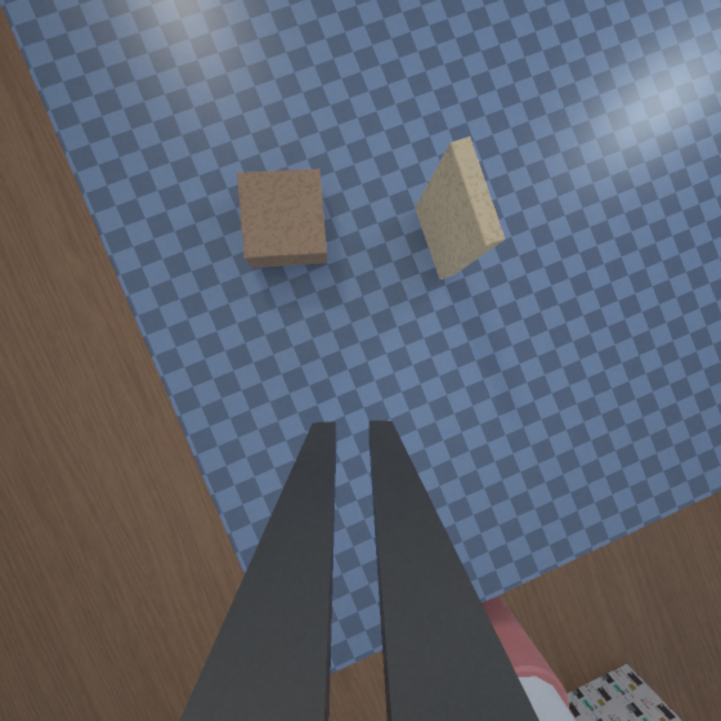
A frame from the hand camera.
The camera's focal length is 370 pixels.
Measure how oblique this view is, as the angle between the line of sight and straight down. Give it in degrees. 4
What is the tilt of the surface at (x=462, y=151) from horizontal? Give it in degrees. 1
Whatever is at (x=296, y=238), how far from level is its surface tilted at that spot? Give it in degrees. 0
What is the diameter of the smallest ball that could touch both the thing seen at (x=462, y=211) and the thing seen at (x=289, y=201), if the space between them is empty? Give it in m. 0.089
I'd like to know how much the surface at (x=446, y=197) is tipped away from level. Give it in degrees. 90
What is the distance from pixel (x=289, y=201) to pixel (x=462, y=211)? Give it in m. 0.148
